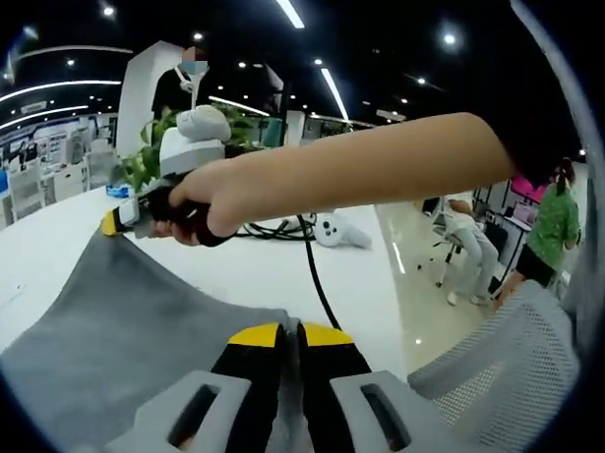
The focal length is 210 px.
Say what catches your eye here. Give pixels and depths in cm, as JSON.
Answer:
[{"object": "white handheld controller", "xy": [337, 230], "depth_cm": 45.8}]

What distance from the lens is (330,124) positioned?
17.197 feet

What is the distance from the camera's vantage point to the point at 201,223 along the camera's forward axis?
0.576ft

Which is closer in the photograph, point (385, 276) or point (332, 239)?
point (385, 276)

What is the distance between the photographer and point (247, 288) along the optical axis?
0.293m

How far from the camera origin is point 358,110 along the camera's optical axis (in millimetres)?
4996

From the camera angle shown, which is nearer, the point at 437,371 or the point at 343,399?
the point at 343,399

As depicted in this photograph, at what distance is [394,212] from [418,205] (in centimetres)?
121.6

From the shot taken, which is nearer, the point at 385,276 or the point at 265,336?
the point at 265,336

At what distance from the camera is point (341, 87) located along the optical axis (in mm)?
4050

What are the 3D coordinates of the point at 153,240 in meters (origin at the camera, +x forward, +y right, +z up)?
(0.356, -0.310, -0.028)

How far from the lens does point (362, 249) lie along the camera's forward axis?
0.480m

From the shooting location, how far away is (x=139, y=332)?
16.4 centimetres

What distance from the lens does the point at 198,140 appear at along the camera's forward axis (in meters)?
0.173

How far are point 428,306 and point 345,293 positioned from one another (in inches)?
65.54

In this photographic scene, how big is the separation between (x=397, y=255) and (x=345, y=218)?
77.38 inches

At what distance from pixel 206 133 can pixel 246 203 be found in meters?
0.100

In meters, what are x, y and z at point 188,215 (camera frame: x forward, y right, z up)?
(0.177, -0.108, 0.011)
